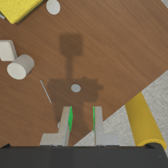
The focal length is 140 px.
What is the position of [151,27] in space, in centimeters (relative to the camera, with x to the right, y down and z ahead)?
(12.5, -10.5, 25.5)

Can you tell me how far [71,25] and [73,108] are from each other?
0.210m

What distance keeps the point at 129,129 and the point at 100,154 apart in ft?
5.960

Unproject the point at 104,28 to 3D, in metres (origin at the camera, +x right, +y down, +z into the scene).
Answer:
(0.039, -0.105, 0.262)

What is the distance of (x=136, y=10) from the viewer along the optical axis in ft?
0.794

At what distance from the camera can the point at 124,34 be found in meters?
0.265

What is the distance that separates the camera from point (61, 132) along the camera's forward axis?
4.75 inches

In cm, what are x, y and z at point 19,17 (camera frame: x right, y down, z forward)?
(-10.8, -11.2, 23.9)

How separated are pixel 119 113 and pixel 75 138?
1244mm

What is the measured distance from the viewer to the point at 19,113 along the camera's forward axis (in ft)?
1.314

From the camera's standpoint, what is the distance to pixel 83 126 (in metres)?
0.413

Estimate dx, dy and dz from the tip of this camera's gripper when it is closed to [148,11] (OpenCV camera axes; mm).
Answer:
(116, -157, 90)

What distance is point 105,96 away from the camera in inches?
13.71

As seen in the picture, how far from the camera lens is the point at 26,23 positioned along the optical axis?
26.8 cm

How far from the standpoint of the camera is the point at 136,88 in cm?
32.8

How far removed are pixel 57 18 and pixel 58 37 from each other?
0.036m

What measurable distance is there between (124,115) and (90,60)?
1453 millimetres

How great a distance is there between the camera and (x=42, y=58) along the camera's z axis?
1.000 ft

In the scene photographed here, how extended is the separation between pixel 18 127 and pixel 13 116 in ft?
0.146
